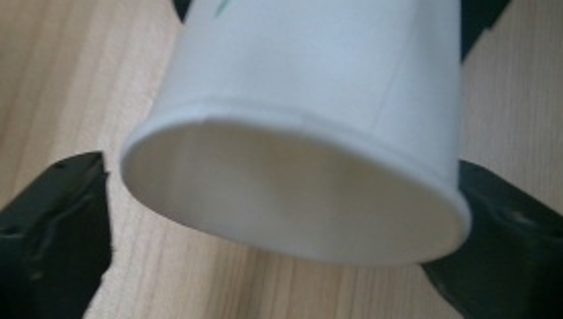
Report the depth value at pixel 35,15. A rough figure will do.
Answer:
Pixel 35,15 appears at a camera distance of 7 in.
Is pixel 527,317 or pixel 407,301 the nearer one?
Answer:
Comparing pixel 527,317 and pixel 407,301, the smaller distance from the camera belongs to pixel 527,317.
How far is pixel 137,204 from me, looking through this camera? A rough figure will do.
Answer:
Relative to the camera, pixel 137,204 sits at a depth of 7 in.
